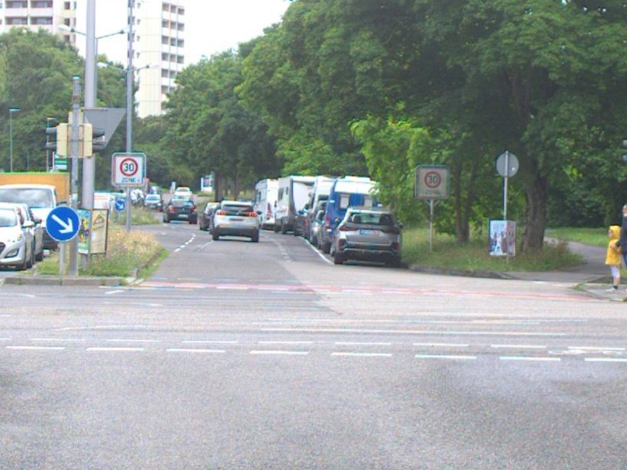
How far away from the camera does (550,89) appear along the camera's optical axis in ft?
227

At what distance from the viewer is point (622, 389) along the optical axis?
19.2m

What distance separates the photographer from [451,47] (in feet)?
227

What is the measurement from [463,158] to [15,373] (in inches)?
2282

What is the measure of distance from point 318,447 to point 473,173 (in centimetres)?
6151

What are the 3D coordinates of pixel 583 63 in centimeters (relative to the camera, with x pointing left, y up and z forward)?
(-642, 406, 6398)

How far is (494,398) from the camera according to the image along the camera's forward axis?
1854 cm

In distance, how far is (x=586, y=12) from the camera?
212 ft

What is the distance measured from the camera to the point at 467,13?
2595 inches

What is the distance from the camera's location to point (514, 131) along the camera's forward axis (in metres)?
68.7

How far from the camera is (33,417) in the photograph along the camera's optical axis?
1709 cm

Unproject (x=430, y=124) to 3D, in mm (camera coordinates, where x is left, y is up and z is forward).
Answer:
(-3482, 3278, 80113)

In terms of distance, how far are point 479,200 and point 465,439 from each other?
209ft

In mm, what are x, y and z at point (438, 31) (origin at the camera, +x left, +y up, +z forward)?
(-3383, 5514, 72914)

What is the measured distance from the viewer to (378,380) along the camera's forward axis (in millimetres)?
19766
